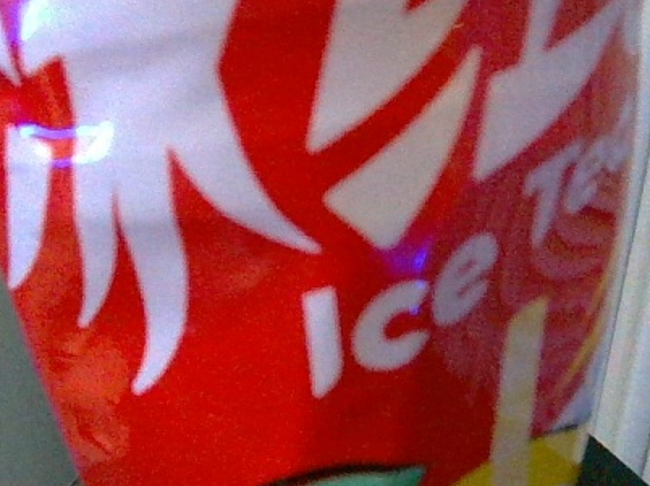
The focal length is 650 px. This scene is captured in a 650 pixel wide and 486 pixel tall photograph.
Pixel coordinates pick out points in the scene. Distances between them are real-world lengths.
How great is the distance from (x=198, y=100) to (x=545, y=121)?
3.1cm

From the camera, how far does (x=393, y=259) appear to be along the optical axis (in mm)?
57

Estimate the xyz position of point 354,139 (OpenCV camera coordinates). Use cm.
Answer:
(0.2, -0.9, 5.4)

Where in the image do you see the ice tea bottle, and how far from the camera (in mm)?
[280, 222], 54 mm

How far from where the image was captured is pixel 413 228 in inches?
2.23

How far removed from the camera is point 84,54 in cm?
5.0

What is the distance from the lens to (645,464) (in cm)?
49.8

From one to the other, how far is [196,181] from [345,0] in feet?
0.062

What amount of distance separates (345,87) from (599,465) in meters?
0.053

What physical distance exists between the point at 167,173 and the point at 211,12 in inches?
0.54

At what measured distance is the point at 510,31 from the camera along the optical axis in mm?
55

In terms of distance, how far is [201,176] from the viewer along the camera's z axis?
5.3cm

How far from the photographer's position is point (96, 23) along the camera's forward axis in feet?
0.162

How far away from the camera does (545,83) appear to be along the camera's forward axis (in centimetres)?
5.8

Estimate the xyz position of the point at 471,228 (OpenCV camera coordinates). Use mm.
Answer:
(13, -1, 59)
